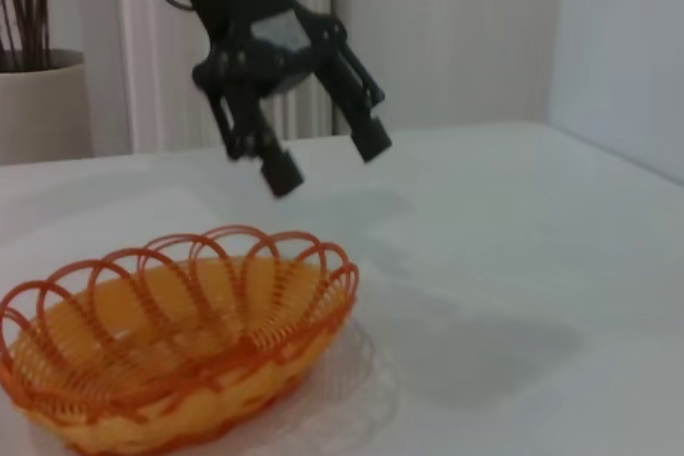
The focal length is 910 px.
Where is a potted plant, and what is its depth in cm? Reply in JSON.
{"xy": [18, 92], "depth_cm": 197.8}
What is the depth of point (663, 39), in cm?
70.0
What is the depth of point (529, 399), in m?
0.403
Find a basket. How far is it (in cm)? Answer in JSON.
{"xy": [139, 352], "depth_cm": 43.8}
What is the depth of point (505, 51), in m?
1.010
